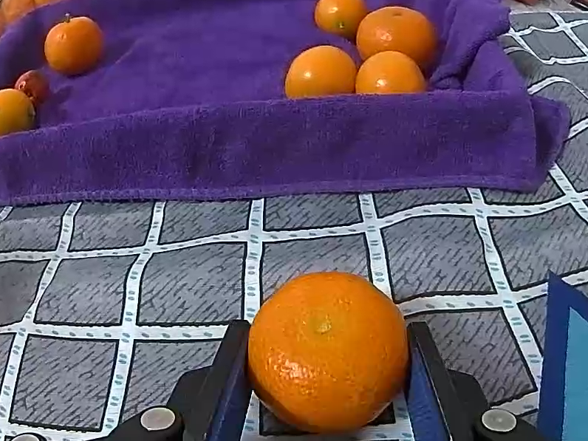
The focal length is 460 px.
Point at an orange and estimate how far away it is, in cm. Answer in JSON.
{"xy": [326, 349], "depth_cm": 9.7}
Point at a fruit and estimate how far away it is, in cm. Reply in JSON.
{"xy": [387, 29], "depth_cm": 21.2}
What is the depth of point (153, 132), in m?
0.162
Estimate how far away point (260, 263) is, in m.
0.155
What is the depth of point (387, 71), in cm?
18.2
